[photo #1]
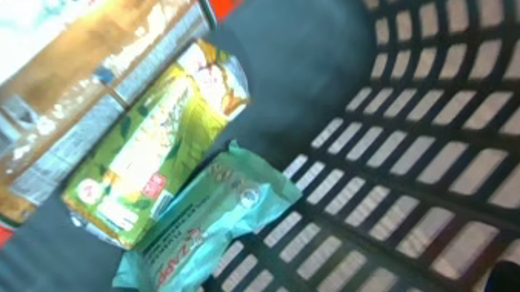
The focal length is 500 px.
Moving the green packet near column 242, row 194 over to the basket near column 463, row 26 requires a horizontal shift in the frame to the right.
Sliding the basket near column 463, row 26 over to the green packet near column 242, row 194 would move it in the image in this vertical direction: down.
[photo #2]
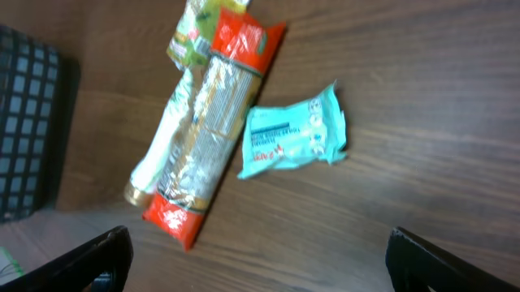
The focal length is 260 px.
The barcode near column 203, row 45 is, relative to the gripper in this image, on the left.
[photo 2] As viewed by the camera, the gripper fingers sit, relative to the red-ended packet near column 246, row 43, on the right.
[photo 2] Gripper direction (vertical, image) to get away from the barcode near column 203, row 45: down.
